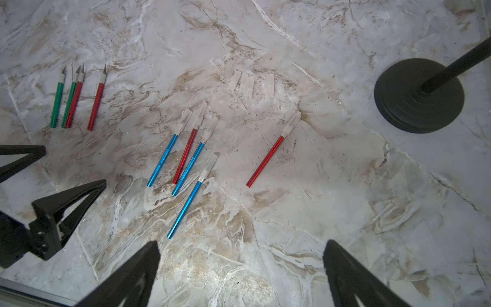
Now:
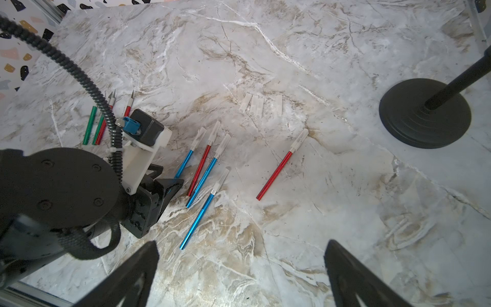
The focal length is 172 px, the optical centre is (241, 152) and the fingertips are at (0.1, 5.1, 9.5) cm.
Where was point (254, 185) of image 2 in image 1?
[244, 171]
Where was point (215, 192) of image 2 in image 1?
[203, 179]
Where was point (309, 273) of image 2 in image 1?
[298, 257]
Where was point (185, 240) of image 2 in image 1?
[172, 229]
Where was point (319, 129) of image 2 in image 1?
[312, 112]
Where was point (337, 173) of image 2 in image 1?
[329, 158]
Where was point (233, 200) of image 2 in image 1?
[222, 187]
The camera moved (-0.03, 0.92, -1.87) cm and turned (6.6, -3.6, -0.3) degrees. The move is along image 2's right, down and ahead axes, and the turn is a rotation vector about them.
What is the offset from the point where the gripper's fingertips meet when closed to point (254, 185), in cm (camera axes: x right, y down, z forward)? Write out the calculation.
In image 1: (244, 171)
Lens distortion: small
With the camera's turn undone = (244, 171) rotated by (-6.6, 3.6, 0.3) degrees = (255, 192)
Parallax in y = 192 - 185 = 7 px, too small to triangulate
Depth by eye: about 29.6 cm
Right of the camera: about 2.2 cm
Down from the camera: about 5.3 cm
Offset = (right, down, depth) - fingertips = (2.2, 5.3, 29.6) - (0.1, 5.1, 9.5) = (2.1, 0.2, 20.1) cm
If I closed now, would that point be between the fingertips? no
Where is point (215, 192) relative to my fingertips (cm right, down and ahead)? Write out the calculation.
In image 1: (203, 179)
Lens distortion: small
With the camera's turn undone = (203, 179) rotated by (-6.6, 3.6, 0.3) degrees = (213, 199)
Parallax in y = 199 - 192 = 7 px, too small to triangulate
Depth by eye: about 29.8 cm
Right of the camera: about -4.5 cm
Down from the camera: about 6.4 cm
Offset = (right, down, depth) - fingertips = (-4.5, 6.4, 29.8) - (0.1, 5.1, 9.5) = (-4.6, 1.3, 20.3) cm
If I closed now, would that point be between the fingertips? no
